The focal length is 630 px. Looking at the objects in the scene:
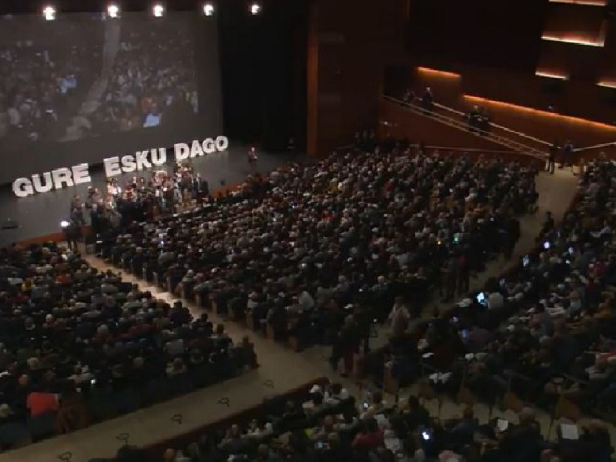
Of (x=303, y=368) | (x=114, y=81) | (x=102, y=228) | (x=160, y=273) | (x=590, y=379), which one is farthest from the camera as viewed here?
(x=114, y=81)

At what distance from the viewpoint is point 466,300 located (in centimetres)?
1056

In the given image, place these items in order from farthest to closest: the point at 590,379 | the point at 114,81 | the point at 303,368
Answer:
the point at 114,81 > the point at 303,368 > the point at 590,379

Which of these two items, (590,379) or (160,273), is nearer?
(590,379)

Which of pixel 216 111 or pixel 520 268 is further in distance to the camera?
pixel 216 111

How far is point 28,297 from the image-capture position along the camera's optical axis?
12050 millimetres

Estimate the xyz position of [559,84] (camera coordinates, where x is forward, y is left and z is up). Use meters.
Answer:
(21.85, -8.63, 5.02)

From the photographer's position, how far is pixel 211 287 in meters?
12.3

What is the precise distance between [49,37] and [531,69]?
16.1 m

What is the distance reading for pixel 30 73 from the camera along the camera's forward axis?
19.1m

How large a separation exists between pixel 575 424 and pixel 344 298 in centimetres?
455

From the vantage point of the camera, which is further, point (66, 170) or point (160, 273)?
point (66, 170)

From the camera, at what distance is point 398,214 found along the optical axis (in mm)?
14626

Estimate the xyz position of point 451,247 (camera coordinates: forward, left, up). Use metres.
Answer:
(12.54, -2.83, -0.33)

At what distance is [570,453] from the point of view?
6354mm

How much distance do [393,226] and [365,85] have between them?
38.4ft

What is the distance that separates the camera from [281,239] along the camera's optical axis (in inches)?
558

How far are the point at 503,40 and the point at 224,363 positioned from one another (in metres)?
17.9

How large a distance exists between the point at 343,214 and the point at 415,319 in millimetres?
4214

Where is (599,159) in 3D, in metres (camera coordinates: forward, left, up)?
(17.50, -7.99, 1.97)

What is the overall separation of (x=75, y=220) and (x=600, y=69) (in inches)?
672

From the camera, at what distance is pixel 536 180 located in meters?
17.6

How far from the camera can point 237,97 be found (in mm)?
24619
